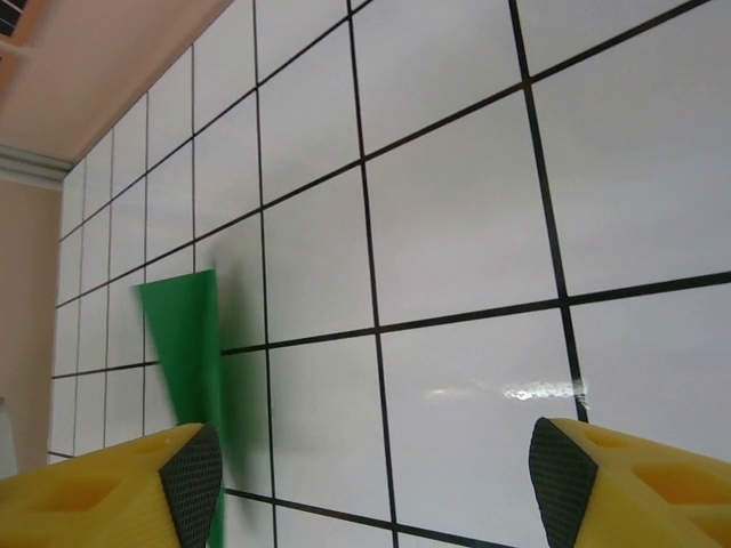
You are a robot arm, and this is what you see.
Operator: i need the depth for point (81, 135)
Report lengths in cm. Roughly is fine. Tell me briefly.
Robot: About 63cm from the camera.
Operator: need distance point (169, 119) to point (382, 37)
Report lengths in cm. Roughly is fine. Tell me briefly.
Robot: Looks like 28cm.
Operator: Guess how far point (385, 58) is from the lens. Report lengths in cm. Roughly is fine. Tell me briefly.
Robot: It's 26cm away.
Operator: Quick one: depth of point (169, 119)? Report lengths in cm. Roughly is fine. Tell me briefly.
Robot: It's roughly 45cm from the lens.
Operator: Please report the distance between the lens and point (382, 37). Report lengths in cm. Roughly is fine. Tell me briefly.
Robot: I'd say 27cm.
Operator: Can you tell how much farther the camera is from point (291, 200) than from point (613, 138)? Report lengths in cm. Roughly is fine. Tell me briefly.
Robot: 13cm farther.
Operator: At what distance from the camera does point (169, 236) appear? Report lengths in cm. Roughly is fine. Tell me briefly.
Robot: Maybe 43cm.
